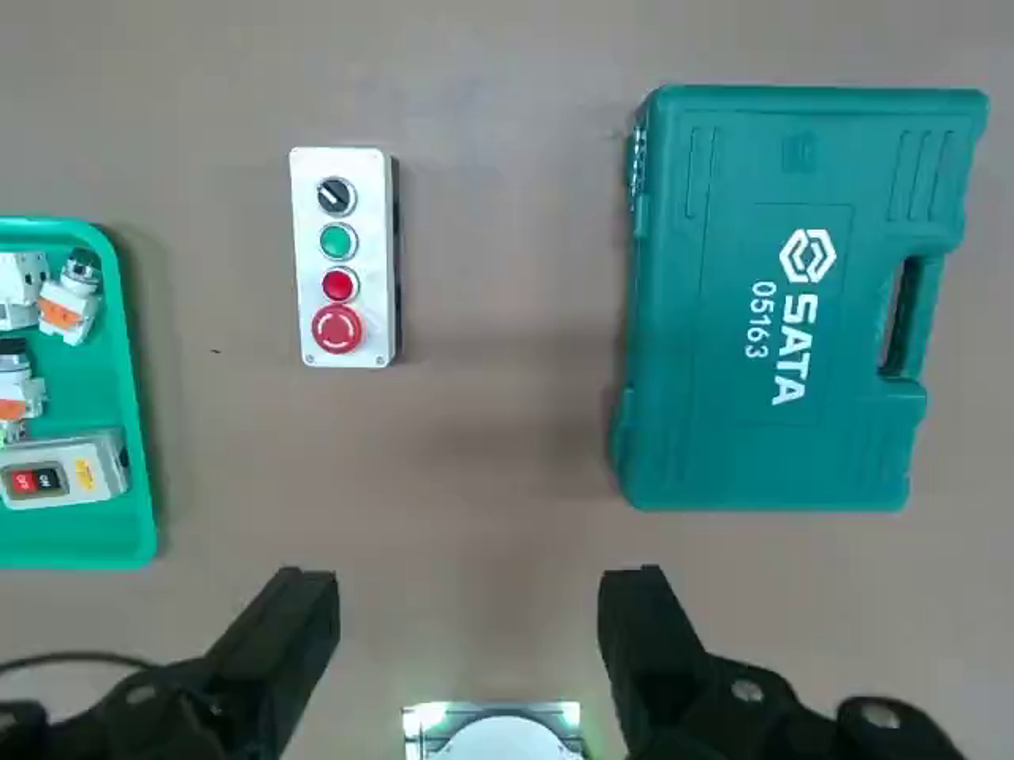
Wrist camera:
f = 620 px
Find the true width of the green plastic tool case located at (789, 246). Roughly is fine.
Approximately 10 inches

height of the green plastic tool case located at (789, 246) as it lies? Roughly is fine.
Approximately 3 inches

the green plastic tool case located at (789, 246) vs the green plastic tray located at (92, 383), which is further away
The green plastic tray

